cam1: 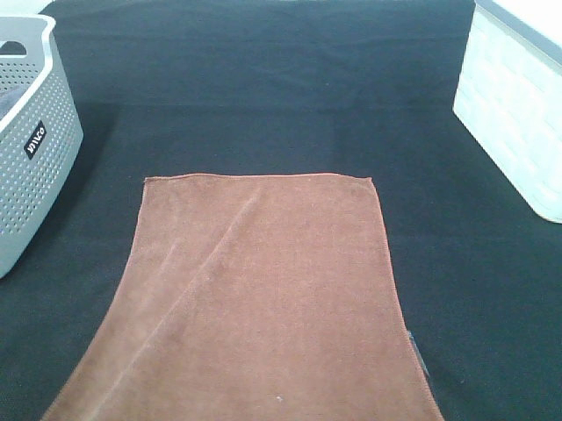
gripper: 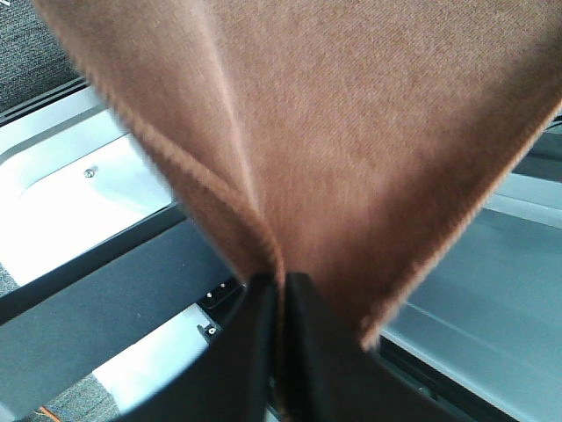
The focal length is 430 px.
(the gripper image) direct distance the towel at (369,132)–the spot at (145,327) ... 19.3 cm
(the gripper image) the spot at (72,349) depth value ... 25.0 cm
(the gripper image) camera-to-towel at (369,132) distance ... 17.4 cm
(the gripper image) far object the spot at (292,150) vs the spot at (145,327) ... the spot at (145,327)
